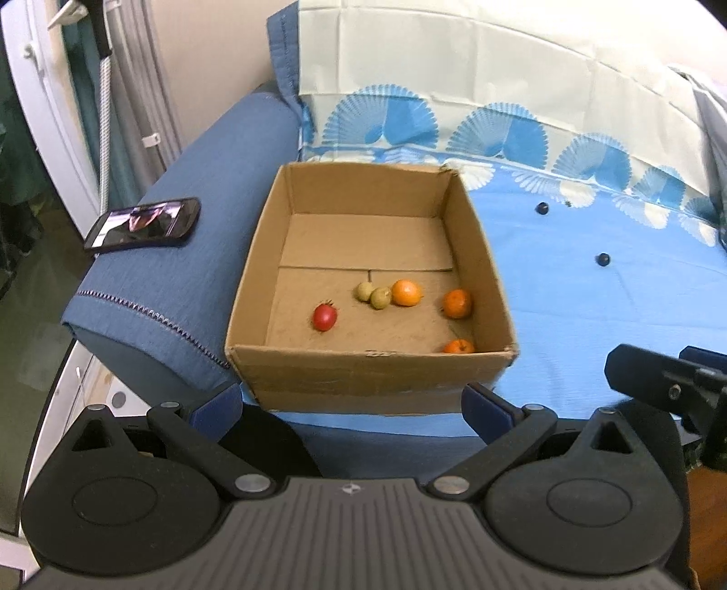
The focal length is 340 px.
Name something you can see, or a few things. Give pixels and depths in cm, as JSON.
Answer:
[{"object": "phone", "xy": [142, 223], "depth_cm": 35.0}, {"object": "blue armrest", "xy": [190, 272], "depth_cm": 34.6}, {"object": "sheet", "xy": [590, 282], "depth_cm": 52.0}, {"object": "open cardboard box", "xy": [363, 363], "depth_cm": 30.7}, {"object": "pillow", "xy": [454, 68], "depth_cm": 60.7}]

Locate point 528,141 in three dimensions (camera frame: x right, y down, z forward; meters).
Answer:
(0.437, -0.405, 0.694)

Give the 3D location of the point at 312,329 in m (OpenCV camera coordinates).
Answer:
(-0.054, 0.033, 0.437)

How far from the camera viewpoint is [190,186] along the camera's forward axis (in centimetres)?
42.5

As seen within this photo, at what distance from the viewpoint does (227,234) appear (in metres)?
0.408

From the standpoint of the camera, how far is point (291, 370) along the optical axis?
320 millimetres

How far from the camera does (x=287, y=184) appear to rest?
0.529m

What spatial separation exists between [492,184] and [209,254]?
0.623m

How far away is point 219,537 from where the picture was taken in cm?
4.3

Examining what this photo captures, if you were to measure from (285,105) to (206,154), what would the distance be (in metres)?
0.291

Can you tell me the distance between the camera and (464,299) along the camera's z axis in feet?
1.382

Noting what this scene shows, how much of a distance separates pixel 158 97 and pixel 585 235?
1220 mm

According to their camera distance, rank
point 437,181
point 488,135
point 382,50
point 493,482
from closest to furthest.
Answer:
point 493,482, point 437,181, point 382,50, point 488,135

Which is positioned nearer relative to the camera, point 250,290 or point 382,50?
point 250,290

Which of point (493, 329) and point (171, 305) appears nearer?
point (171, 305)

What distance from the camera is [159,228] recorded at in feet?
1.130

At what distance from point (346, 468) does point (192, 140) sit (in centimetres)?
111.8

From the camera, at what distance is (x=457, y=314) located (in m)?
0.425
